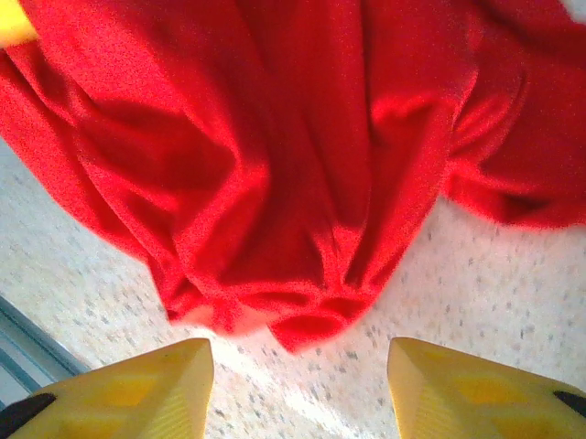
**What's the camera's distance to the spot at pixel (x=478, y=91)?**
14 cm

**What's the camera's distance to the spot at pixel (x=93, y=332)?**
25 cm

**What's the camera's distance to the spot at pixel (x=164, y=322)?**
23 cm

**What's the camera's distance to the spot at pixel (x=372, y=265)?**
15 cm

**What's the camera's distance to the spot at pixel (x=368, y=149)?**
15 cm

